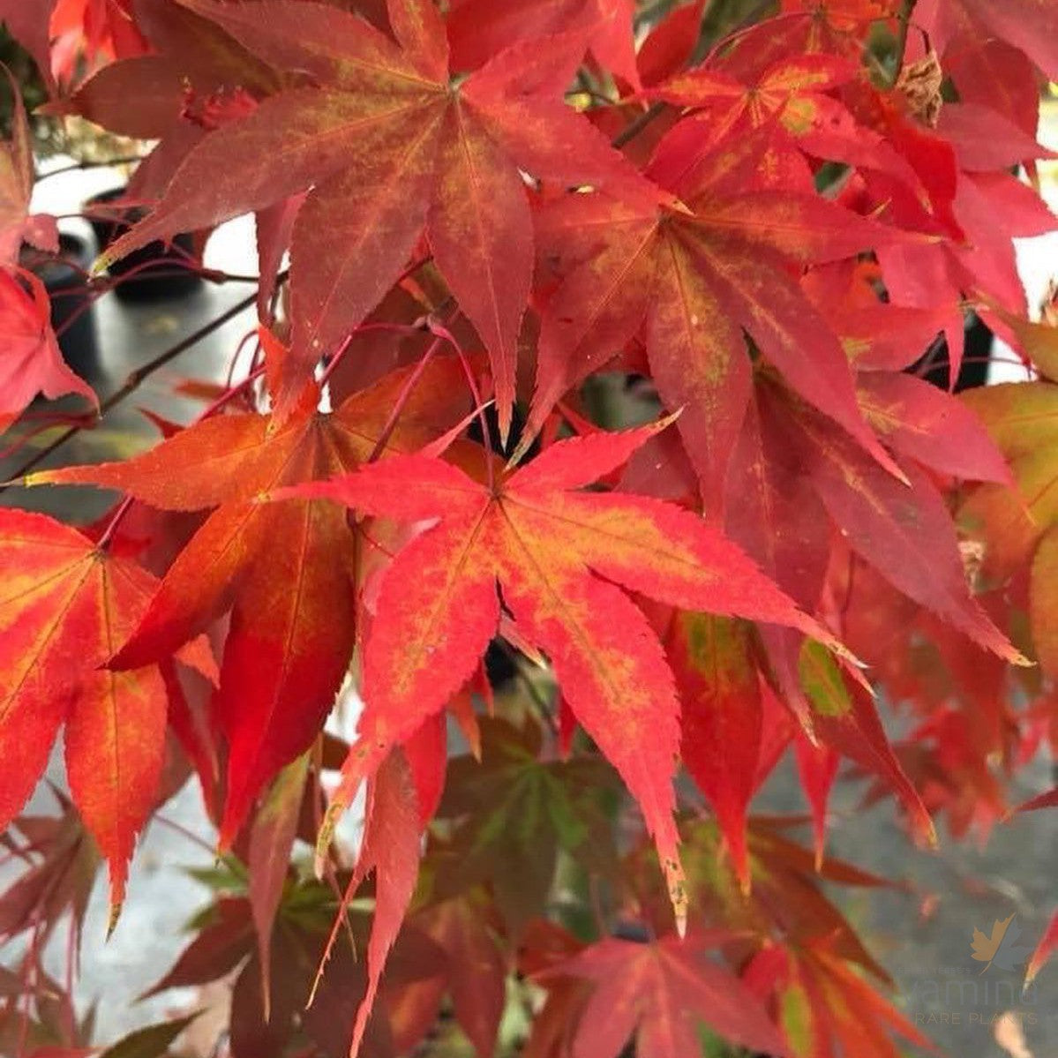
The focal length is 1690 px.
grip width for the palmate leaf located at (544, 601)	3.5 inches.
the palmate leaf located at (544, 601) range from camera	10.8 inches.
